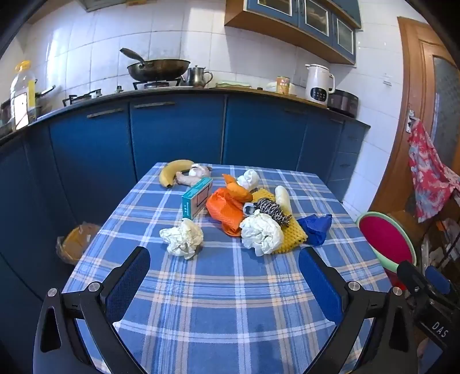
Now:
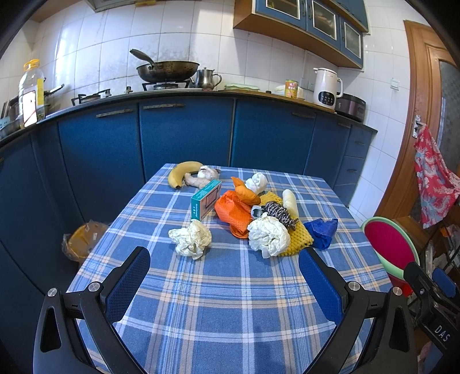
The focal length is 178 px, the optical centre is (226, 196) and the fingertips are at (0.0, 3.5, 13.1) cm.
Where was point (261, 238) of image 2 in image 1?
[254, 235]
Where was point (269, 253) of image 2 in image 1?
[262, 251]
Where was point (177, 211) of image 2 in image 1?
[169, 210]
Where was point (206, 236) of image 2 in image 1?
[198, 235]
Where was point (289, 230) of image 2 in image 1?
[282, 227]
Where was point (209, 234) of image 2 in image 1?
[200, 233]
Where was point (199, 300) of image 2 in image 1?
[193, 301]
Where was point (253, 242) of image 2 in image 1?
[246, 239]
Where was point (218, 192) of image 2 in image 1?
[209, 190]
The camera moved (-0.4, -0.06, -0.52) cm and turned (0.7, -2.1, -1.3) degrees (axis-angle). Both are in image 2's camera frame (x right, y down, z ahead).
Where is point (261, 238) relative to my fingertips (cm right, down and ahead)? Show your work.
Same point in image 1: (254, 235)
Lens distortion: small
Without the rotation = (254, 235) rotated by (-0.7, 2.1, 1.3) degrees = (260, 238)
Disparity in x = 260 - 261 = -1 px, too small to triangulate
Depth by eye ~ 25.6 cm
Right of the camera ~ 5.3 cm
Down from the camera ~ 6.2 cm
From the fingertips = (right, down, depth) - fingertips = (5.3, 6.2, 25.6) - (0.0, 3.5, 13.1) = (5.3, 2.7, 12.5) cm
Between the fingers? no
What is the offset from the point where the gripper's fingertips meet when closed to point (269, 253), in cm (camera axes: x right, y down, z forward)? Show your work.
Same point in image 1: (262, 251)
Lens distortion: small
Without the rotation = (262, 251) rotated by (-0.7, 2.1, 1.3) degrees = (268, 255)
Disparity in y = 255 - 253 = 2 px, too small to triangulate
Depth by eye ~ 25.0 cm
Right of the camera ~ 6.5 cm
Down from the camera ~ 8.6 cm
From the fingertips = (right, down, depth) - fingertips = (6.5, 8.6, 25.0) - (0.0, 3.5, 13.1) = (6.5, 5.1, 11.9) cm
Between the fingers? no
